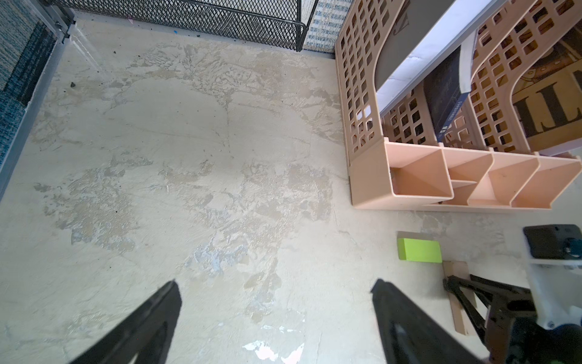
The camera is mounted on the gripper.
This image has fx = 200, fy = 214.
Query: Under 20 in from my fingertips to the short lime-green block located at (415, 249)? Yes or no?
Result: yes
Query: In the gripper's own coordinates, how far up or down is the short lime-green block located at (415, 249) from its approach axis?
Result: down: 5.3 in
